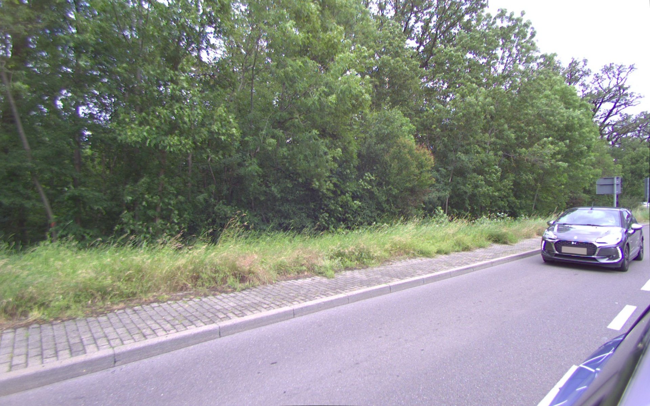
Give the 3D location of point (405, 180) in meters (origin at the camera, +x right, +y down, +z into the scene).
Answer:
(3.81, -0.82, 15.02)

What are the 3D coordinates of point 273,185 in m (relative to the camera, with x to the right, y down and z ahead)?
(-1.66, -0.44, 11.74)

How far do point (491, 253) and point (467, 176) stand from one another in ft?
46.6

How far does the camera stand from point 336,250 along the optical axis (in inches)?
268

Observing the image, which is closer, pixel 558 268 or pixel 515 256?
pixel 558 268

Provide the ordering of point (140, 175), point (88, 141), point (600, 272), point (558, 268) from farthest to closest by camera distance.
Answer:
point (140, 175), point (88, 141), point (558, 268), point (600, 272)

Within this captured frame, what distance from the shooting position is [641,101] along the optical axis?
44.9 meters

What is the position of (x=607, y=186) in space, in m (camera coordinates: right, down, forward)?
(23.85, -0.99, 27.90)

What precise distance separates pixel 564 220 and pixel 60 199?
14.3 m

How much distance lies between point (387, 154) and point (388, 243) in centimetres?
764

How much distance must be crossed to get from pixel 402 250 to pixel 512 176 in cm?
1686

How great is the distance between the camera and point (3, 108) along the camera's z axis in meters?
9.10

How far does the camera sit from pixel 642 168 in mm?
42584

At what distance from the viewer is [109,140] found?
9393 mm

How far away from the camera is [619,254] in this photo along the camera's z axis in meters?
7.51

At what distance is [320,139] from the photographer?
1304cm

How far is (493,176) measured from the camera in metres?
20.6

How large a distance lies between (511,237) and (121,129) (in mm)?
12878

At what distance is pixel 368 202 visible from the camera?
15.3 meters

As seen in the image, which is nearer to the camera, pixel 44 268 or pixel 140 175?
pixel 44 268

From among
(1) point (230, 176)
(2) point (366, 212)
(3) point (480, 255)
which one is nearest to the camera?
(3) point (480, 255)

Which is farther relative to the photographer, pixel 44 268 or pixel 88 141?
pixel 88 141

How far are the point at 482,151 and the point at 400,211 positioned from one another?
892 cm
